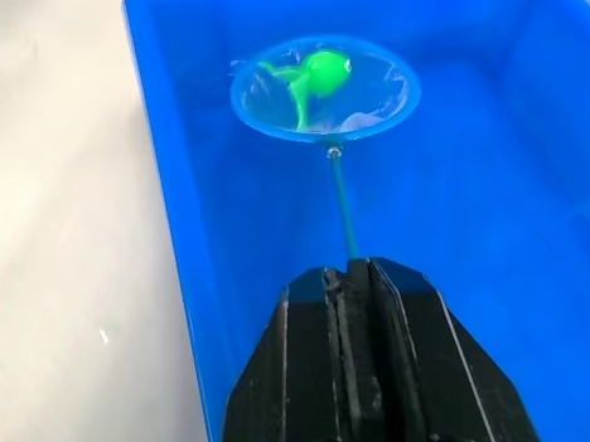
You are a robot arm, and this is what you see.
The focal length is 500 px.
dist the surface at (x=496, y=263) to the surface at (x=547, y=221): 1.3 inches.
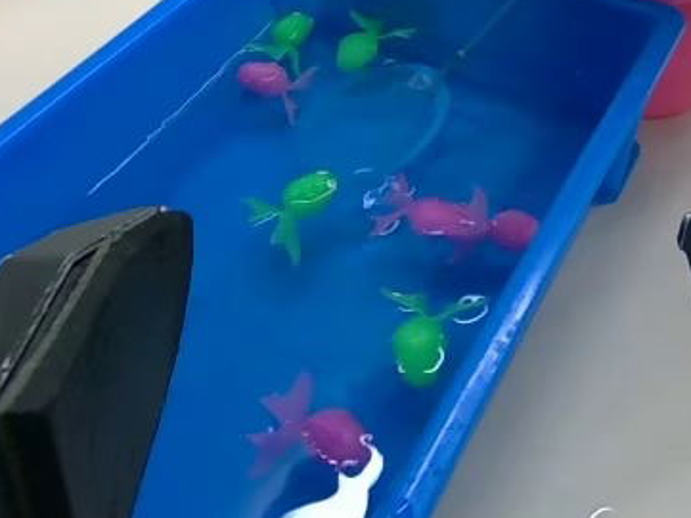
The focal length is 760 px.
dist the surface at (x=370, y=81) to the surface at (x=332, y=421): 6.4 inches.
